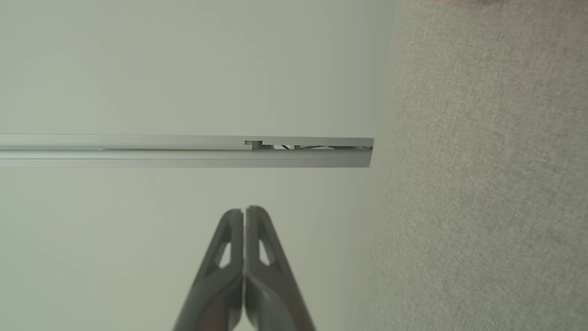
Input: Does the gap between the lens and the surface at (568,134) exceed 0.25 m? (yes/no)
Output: No
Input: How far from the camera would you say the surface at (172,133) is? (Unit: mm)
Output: Around 714 mm
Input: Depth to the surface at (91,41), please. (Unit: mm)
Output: Around 631 mm
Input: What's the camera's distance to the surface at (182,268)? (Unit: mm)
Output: Around 833 mm
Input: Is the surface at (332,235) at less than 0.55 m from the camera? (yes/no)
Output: No
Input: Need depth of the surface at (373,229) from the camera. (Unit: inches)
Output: Around 15.6 in
